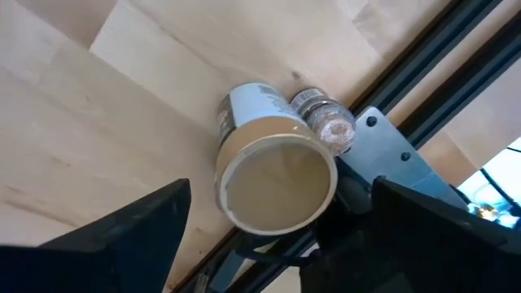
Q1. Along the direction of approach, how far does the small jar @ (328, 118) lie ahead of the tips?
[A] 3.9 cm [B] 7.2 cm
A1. B

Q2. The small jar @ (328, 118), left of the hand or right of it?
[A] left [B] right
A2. B

